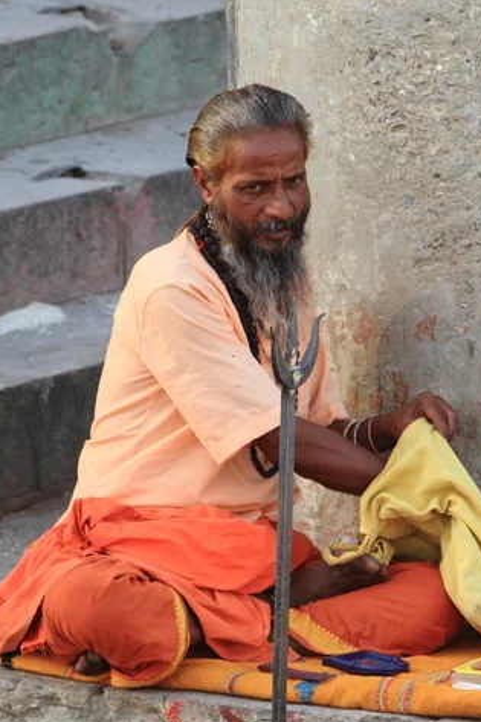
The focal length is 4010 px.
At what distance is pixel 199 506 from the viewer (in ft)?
27.7

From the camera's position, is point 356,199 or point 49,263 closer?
point 356,199

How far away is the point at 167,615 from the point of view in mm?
7965

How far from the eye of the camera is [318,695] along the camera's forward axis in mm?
7915

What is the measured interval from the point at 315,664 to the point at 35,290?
14.0ft

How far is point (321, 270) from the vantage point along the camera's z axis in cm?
931

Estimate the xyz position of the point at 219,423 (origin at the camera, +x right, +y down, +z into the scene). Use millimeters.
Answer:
(-43, 127, 8157)

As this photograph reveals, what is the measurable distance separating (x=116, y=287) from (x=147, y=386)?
4481 millimetres

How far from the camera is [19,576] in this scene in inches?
340

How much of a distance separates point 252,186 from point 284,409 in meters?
1.89

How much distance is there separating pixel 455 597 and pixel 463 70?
1.11m

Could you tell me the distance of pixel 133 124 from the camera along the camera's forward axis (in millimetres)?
14370

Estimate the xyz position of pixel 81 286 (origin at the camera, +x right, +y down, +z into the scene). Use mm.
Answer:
(-502, -237, 12679)

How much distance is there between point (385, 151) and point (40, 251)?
3672 millimetres

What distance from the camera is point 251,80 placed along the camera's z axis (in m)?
9.66

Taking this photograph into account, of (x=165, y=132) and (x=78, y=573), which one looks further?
(x=165, y=132)

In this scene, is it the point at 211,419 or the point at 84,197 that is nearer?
the point at 211,419

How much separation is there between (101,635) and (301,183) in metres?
1.07

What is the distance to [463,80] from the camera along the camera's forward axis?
8449 millimetres

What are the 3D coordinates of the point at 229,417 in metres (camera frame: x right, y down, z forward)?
(-0.02, 0.11, 8.14)

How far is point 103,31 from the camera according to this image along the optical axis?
554 inches
